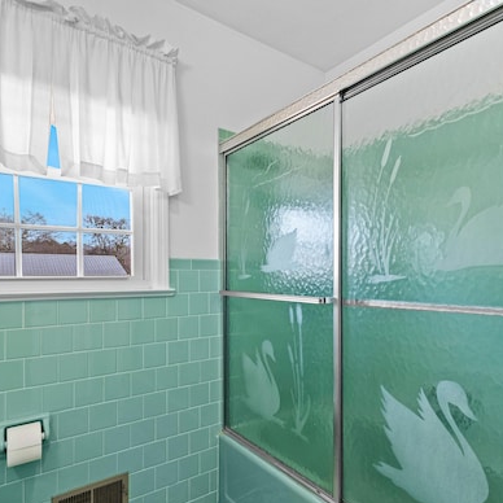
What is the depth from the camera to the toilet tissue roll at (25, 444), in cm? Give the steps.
Edge pixels: (25, 423), (25, 464)
True span across the view ≈ 15.0 cm
Span in pixels = 464 - 423 = 41 px
Focal length ≈ 380 px
Distance from the camera = focal length × true span / span in pixels = 380 × 15.0 / 41 = 139.0 cm
